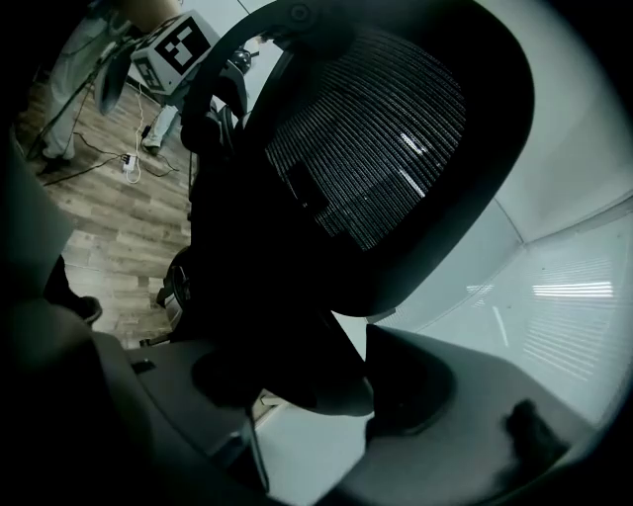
viewer distance to point (354, 324): 86 cm.
viewer distance to point (449, 298): 93 cm.
viewer distance to point (445, 290): 96 cm.
